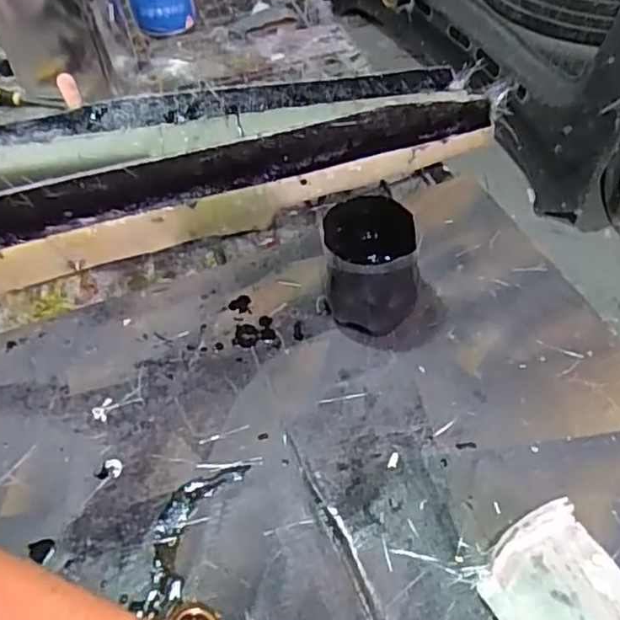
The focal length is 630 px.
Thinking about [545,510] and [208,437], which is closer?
[545,510]

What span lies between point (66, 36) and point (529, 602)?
1.00 m

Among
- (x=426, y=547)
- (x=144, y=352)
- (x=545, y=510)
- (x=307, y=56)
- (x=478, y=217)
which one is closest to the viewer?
(x=545, y=510)

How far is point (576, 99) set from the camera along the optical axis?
5.068 ft

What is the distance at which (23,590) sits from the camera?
371 mm

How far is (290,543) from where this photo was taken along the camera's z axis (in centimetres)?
56.5

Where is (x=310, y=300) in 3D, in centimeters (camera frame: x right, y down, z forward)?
(0.2, -1.2, 73.2)

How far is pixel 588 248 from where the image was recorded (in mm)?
1681

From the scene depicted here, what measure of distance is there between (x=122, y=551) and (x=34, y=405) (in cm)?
18.1

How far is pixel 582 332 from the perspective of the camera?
0.66 metres

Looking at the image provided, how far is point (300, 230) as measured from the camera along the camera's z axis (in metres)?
0.85

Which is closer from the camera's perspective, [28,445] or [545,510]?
[545,510]

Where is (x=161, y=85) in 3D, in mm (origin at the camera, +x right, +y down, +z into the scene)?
(-235, -359, 1010)

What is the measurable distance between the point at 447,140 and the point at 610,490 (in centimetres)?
46.1

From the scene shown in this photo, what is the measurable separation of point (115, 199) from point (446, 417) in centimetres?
44.3

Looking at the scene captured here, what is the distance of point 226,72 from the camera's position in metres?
1.03

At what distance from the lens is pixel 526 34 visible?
1863mm

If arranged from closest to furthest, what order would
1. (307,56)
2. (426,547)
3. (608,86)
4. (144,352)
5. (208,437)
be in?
(426,547), (208,437), (144,352), (307,56), (608,86)

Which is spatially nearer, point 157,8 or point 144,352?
point 144,352

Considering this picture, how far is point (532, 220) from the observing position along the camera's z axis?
181.5 centimetres

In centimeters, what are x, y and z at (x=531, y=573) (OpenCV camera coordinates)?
(17.6, 20.8, 50.2)

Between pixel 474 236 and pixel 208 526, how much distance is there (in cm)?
44.0

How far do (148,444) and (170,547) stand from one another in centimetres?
10.4
